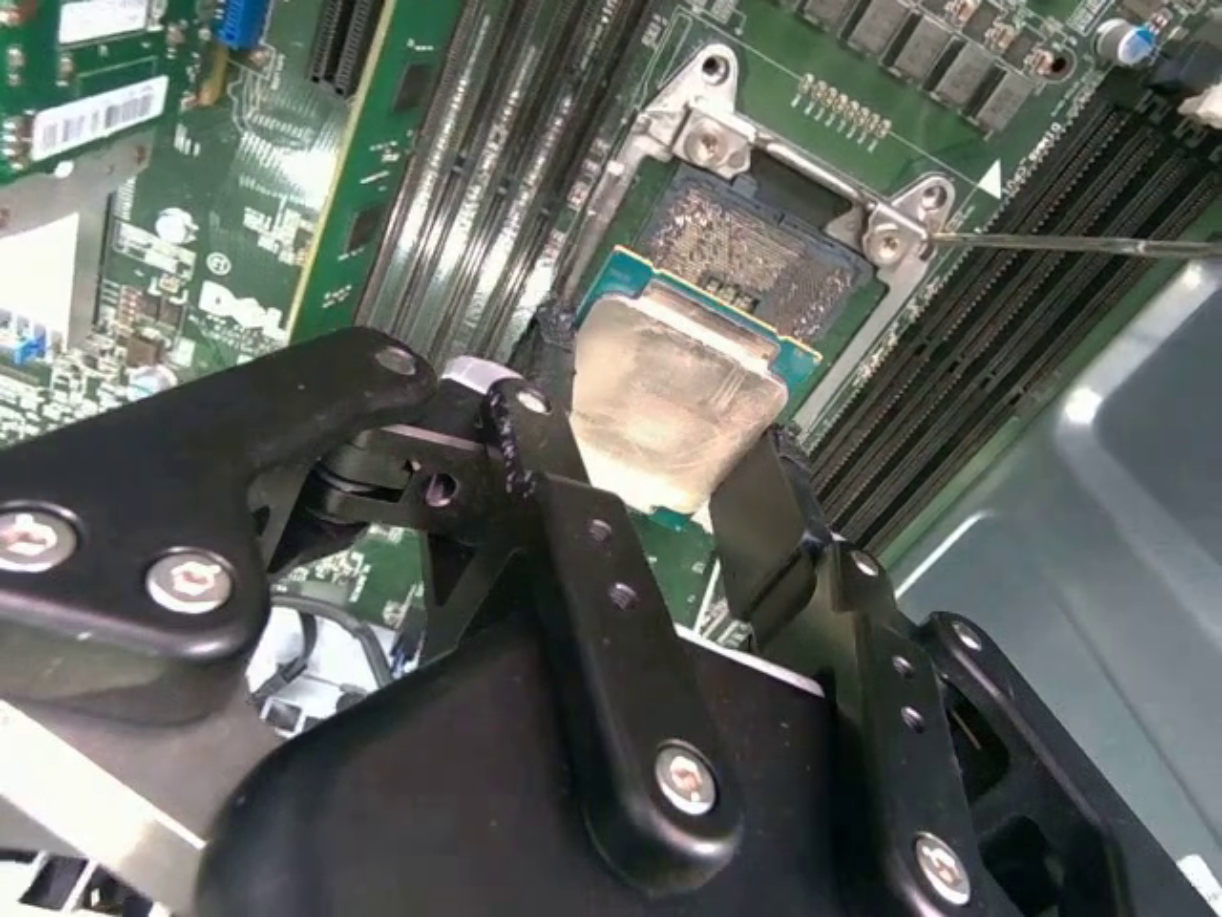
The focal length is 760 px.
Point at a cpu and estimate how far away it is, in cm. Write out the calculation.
Location: (671, 394)
Opposite edges: (574, 347), (752, 444)
Size in the image = sqrt((752 - 574)^2 + (444 - 347)^2) = 203 px
Actual size: about 4.1 cm
Depth = focal length * actual size / size in the image = 760 * 4.1 / 203 = 15.3 cm
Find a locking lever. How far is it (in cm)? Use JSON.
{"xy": [1089, 245], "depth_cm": 12.7}
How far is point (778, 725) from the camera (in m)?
0.084
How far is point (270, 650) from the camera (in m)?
0.271
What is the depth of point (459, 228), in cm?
16.9
